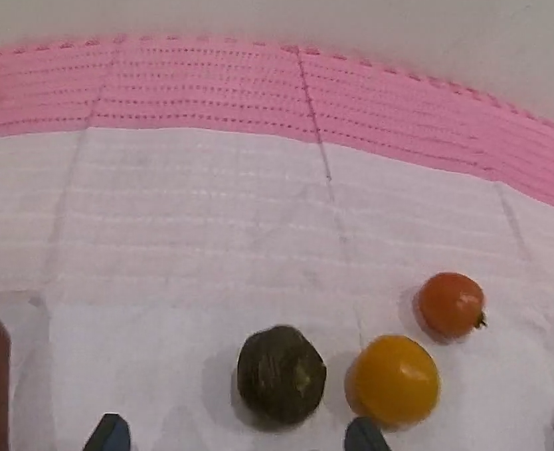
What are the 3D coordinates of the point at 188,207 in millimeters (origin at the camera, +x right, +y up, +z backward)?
(-47, 10, -216)

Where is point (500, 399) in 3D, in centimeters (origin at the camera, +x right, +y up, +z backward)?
(12.0, -8.3, -17.7)

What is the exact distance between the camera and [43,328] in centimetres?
15.7

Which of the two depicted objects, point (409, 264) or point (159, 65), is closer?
point (409, 264)

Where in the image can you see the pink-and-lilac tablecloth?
[201,209]

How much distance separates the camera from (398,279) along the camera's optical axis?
8.35 inches

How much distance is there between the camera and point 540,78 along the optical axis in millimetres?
373

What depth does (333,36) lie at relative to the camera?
14.02 inches

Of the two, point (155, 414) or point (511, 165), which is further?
point (511, 165)

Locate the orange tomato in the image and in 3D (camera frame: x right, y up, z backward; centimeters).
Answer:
(395,379), at (4.7, -5.7, -14.5)

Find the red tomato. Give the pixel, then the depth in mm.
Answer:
(452, 304), 180 mm

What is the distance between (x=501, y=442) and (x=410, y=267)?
107mm

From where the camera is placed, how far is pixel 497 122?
1.187 feet

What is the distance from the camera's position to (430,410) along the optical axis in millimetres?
148

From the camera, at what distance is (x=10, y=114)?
25.2 centimetres

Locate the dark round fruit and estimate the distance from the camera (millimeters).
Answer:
(281, 377), 139 millimeters

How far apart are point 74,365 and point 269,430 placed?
3.43 inches

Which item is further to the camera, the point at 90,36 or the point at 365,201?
the point at 90,36

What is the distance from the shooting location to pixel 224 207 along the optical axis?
0.220 meters

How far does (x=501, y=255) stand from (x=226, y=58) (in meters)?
0.260
